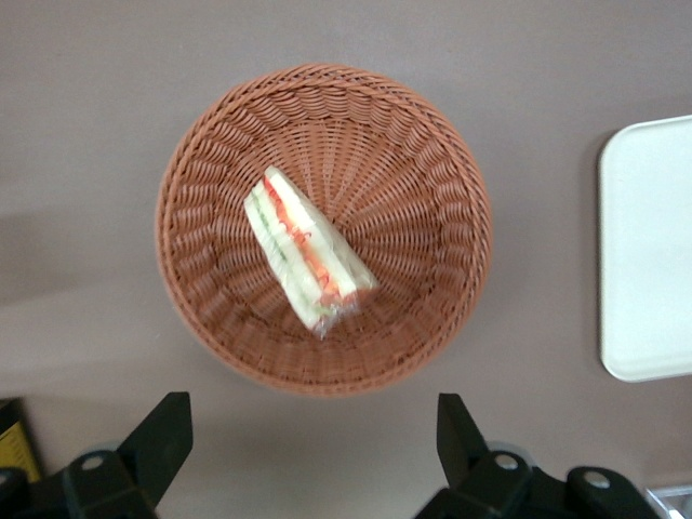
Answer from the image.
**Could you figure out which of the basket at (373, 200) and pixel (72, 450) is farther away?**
Pixel (72, 450), I'd say.

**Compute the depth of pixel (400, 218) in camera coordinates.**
It's 0.401 m away.

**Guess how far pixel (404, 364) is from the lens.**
Close to 0.392 m.

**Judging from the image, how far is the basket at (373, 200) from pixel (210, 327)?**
Best guess: 0.194 m.

